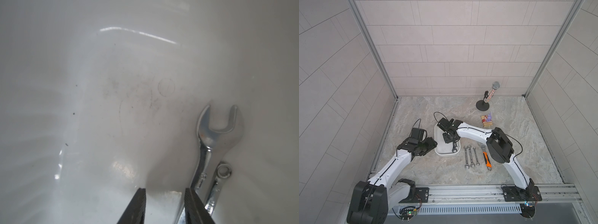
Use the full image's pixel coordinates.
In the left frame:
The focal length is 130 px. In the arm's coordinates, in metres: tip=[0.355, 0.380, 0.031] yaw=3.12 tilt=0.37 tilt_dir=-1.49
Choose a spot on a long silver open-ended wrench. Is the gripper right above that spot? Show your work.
Long silver open-ended wrench: pixel (216, 142)
Where the gripper would land: (168, 183)
Gap right in the image ≈ 0.037 m
Gap up in the image ≈ 0.034 m
Image right, in the arm's axes = (cos(yaw), sin(yaw)) = (cos(3.12), sin(3.12)) = (-1.000, 0.022)
Image up, in the arm's axes = (-sin(yaw), cos(yaw)) = (-0.022, -1.000)
Move = gap right × image right + gap up × image up = 0.037 × (-1.000, 0.022) + 0.034 × (-0.022, -1.000) = (-0.038, -0.033) m
New position = tip + move = (0.355, 0.380) + (-0.038, -0.033) = (0.317, 0.347) m
Length of the move = √((-0.038)² + (-0.033)²) = 0.050 m
Lined up (within 0.02 m)? 0.050 ≥ 0.02, so no
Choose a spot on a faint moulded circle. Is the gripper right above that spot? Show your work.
Faint moulded circle: pixel (166, 87)
Where the gripper would land: (168, 183)
Gap right in the image ≈ -0.002 m
Gap up in the image ≈ 0.071 m
Image right, in the arm's axes = (cos(yaw), sin(yaw)) = (cos(3.12), sin(3.12)) = (-1.000, 0.022)
Image up, in the arm's axes = (-sin(yaw), cos(yaw)) = (-0.022, -1.000)
Move = gap right × image right + gap up × image up = -0.002 × (-1.000, 0.022) + 0.071 × (-0.022, -1.000) = (0.000, -0.071) m
New position = tip + move = (0.355, 0.380) + (0.000, -0.071) = (0.355, 0.309) m
Length of the move = √(0.000² + (-0.071)²) = 0.071 m
Lined up (within 0.02 m)? 0.071 ≥ 0.02, so no
